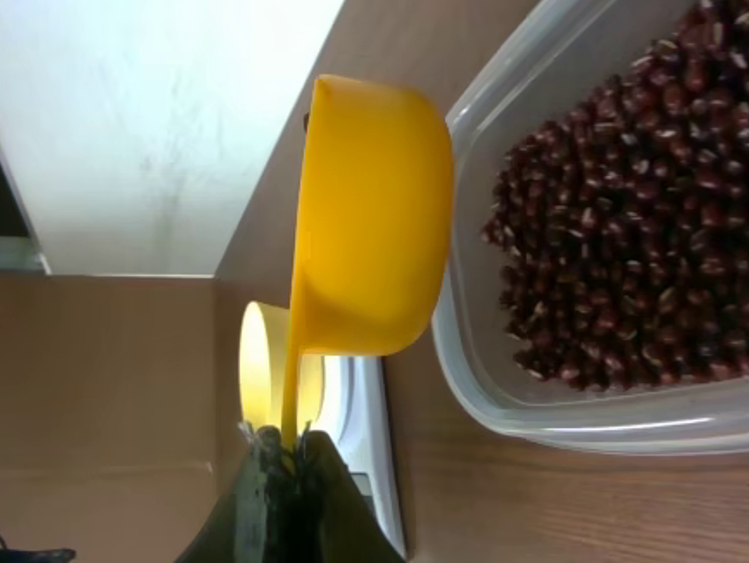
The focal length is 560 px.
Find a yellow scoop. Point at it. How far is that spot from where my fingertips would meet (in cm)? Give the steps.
Where the fingertips would meet: pixel (299, 457), depth ≈ 9.5 cm
Yellow scoop: pixel (377, 164), depth ≈ 10.5 cm
Ahead = object depth - fingertip depth = 10.5 - 9.5 = 1.0 cm
Right of the fingertips ≈ 1.5 cm
Down from the fingertips ≈ -5.1 cm
Total distance = √(ahead² + right² + down²) = √(1.0² + 1.5² + (-5.1)²) = 5.4 cm
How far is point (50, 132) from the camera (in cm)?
72.2
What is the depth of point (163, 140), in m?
0.752
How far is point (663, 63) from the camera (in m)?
0.156
